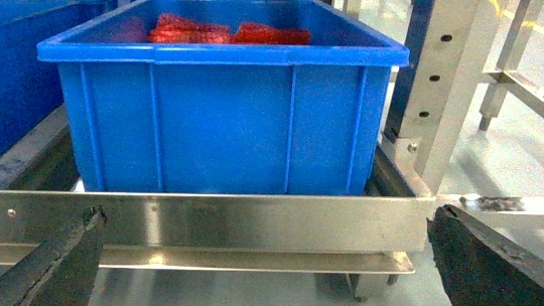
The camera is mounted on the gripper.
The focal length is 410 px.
Operator: How far does the perforated steel post at 448,26 lie from the point of view of this shot, in mm? No need to be exact. Tell me briefly.
Robot: That's 446 millimeters.
Operator: Sideways move to line up with the perforated steel post at 448,26, please. (in mm) No need to be exact. Tell me briefly.
Robot: About 229 millimeters right, I think.
